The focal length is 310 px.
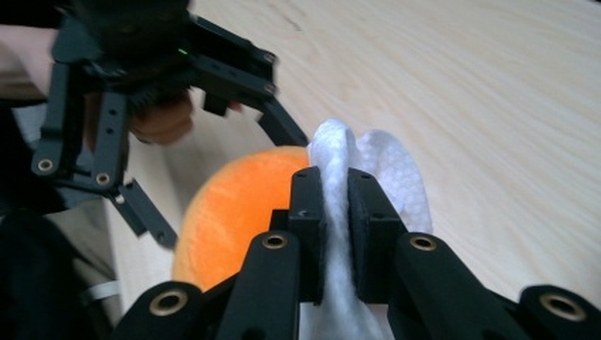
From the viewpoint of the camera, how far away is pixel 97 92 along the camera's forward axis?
0.162 meters

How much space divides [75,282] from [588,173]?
45.1 centimetres

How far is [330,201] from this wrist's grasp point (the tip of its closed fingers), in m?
0.018

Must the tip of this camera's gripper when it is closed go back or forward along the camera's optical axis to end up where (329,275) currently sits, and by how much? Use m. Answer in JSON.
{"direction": "back", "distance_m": 0.031}

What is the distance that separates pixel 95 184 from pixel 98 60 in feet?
0.207

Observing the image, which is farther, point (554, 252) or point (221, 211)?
point (554, 252)

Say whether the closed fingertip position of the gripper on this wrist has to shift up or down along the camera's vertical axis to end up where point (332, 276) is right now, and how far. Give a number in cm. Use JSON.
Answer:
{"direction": "down", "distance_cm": 2.2}

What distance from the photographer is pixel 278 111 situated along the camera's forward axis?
0.182 m

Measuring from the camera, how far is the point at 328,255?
0.277ft

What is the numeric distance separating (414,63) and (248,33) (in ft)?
0.698

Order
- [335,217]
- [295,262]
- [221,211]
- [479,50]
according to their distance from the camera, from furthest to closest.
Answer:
[479,50]
[221,211]
[335,217]
[295,262]

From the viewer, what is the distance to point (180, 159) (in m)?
0.278

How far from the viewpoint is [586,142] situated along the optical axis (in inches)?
10.02

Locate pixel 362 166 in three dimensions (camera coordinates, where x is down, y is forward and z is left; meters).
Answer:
(-0.001, 0.136, -0.027)

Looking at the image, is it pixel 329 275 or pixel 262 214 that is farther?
pixel 262 214

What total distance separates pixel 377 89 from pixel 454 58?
0.101 m

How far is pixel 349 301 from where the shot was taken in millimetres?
78

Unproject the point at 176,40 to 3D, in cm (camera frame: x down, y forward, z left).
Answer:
(-7.2, 17.1, 6.9)

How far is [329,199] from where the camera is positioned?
95 mm

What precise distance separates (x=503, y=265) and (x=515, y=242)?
0.020m

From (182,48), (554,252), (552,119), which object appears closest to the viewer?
(182,48)

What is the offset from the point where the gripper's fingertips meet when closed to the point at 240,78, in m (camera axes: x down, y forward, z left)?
(-0.059, 0.066, 0.044)

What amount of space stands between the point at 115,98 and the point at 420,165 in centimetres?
21.8

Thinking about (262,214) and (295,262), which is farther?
(262,214)

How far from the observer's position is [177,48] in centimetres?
17.0

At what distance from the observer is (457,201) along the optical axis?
0.230m

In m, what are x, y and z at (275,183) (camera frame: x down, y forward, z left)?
(0.005, 0.120, 0.010)
